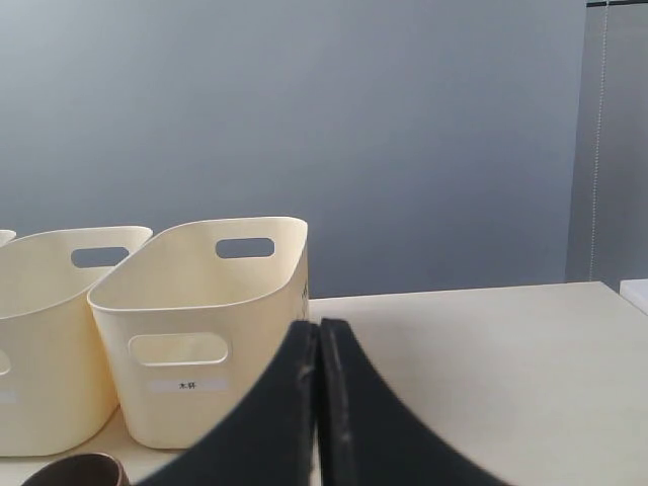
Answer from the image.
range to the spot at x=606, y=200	96.3 centimetres
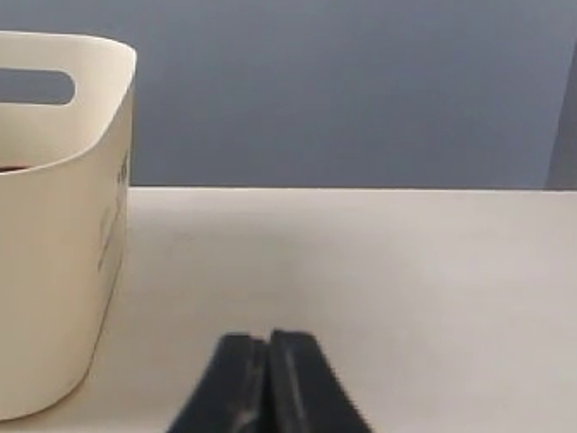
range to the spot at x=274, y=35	97.8 centimetres
